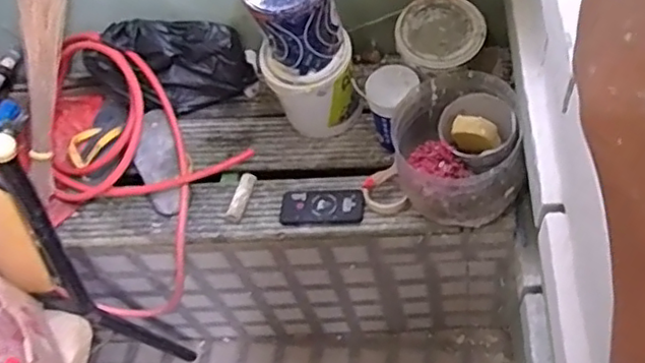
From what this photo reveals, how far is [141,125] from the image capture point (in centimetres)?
133.6

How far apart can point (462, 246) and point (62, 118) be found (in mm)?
914

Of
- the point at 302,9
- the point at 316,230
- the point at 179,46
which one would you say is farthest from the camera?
the point at 179,46

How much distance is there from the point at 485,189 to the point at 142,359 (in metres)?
1.071

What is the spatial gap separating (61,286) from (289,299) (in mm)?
458

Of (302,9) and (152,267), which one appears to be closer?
(302,9)

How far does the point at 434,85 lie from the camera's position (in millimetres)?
1157

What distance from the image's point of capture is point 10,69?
1.451m

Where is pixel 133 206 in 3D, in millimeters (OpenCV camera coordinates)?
(-360, 52, 1310)

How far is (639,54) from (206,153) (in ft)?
3.898

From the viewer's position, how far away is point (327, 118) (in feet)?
4.363

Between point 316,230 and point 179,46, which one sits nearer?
point 316,230

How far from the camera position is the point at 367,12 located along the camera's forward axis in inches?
51.81

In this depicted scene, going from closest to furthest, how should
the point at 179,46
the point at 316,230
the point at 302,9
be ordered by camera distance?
the point at 302,9, the point at 316,230, the point at 179,46

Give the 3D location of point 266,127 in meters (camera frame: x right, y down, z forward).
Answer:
(-0.112, -0.117, 1.404)

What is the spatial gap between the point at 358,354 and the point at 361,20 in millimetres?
832

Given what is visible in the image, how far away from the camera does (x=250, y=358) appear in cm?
163.6

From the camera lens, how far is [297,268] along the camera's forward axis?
1.336 meters

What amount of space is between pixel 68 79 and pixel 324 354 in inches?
34.29

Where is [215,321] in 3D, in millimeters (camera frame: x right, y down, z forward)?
(-246, 343, 1567)

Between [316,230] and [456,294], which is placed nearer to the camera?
[316,230]

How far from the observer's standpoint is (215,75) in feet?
4.543

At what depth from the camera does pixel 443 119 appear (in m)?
1.143
